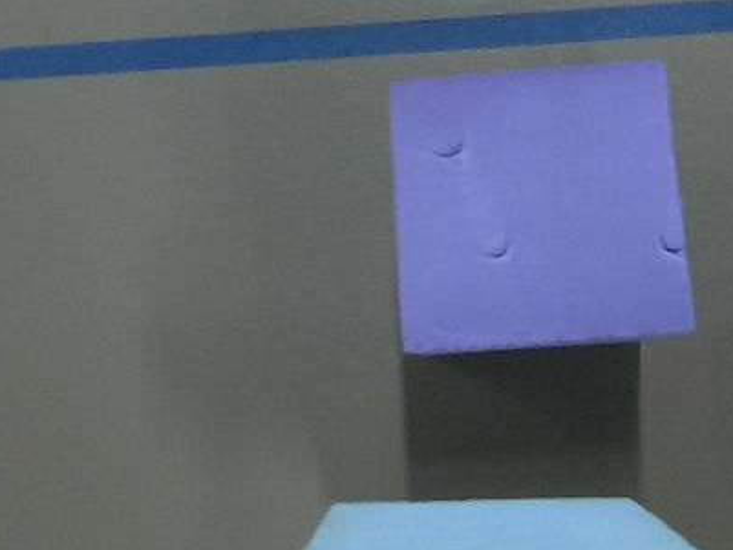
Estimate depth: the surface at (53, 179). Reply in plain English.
Relative to the camera, the surface at (53, 179) sits at a depth of 9.7 inches.
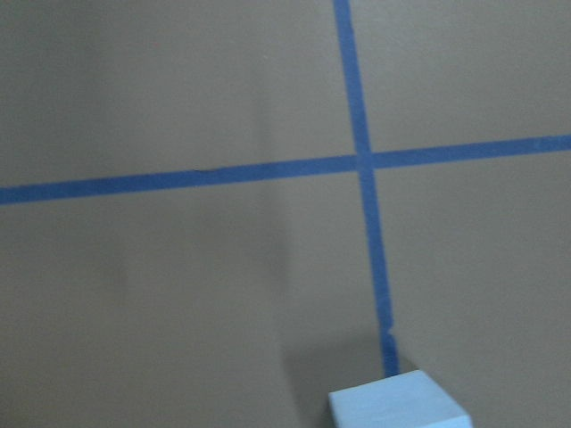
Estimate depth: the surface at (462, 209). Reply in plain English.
Relative to the camera, the surface at (462, 209) sits at a depth of 10.2 inches.
